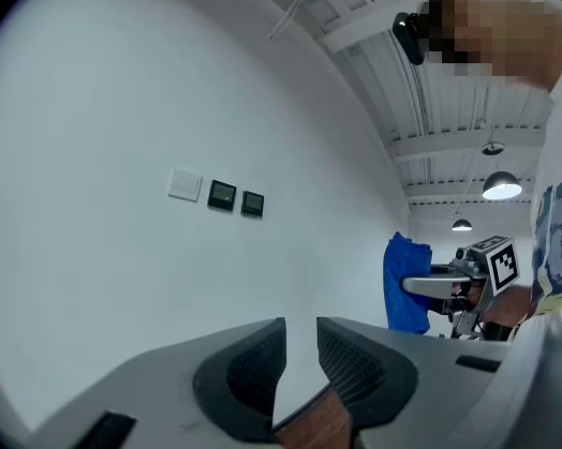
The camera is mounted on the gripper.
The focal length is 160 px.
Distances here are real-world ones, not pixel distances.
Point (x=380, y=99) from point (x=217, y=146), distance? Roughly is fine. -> 219 centimetres.
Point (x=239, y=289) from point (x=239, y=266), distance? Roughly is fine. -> 8 centimetres.
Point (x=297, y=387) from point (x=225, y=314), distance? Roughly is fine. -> 66 centimetres.
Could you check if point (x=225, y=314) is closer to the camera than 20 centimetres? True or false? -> False.
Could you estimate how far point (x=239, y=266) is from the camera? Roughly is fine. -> 56 centimetres.
